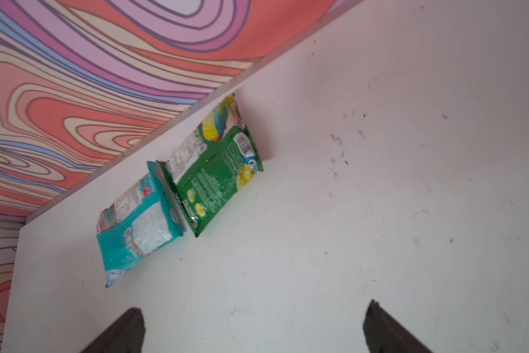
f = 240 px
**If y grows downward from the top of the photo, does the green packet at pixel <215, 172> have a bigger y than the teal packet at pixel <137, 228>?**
No

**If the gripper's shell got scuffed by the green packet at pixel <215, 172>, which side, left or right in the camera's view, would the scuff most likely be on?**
Left

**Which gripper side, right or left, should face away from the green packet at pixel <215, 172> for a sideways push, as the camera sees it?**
Right

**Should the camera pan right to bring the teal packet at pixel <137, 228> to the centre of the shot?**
No

